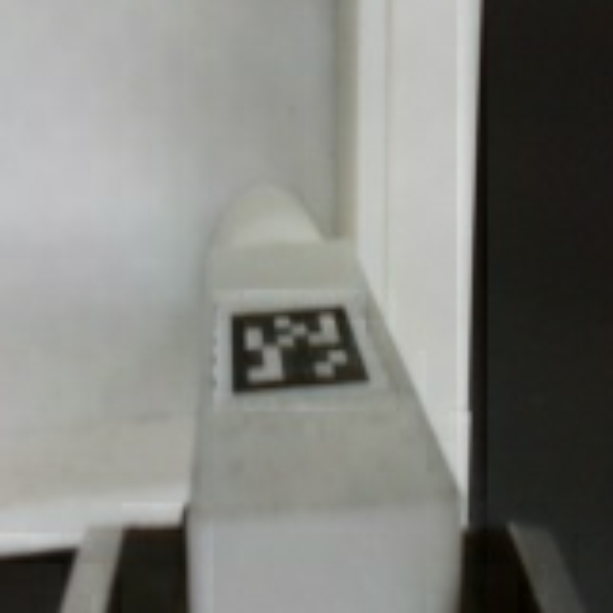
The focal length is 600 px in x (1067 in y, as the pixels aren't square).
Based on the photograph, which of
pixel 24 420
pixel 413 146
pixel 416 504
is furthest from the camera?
pixel 24 420

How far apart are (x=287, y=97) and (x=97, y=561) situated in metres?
0.094

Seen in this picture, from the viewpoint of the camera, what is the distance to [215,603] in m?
0.067

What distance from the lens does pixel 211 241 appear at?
15.7 centimetres

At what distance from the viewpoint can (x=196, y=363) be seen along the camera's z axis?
16.2cm

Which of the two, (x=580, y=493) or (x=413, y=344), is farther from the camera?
(x=580, y=493)

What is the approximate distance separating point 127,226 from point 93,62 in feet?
0.081

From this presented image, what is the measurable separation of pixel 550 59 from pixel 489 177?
24 mm

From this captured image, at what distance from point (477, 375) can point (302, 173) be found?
2.43 inches

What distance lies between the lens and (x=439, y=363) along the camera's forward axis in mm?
144

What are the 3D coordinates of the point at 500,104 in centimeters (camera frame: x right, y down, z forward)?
(5.3, -3.1, 16.6)

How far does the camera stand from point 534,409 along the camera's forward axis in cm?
18.2

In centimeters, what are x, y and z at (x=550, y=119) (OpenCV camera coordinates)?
(6.7, -2.9, 16.9)

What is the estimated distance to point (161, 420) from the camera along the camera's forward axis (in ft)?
0.534

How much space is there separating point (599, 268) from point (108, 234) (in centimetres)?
13.8

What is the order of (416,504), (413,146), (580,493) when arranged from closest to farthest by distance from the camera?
(416,504) → (413,146) → (580,493)

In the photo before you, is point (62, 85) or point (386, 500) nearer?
point (386, 500)

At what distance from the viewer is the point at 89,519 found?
0.138 meters

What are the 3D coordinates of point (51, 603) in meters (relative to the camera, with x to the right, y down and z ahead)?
(-0.072, 0.047, 0.169)

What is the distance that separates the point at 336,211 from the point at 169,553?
8.8 cm

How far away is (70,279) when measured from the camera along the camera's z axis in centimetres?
15.4

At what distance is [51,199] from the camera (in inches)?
5.92

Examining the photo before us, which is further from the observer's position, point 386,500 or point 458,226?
point 458,226
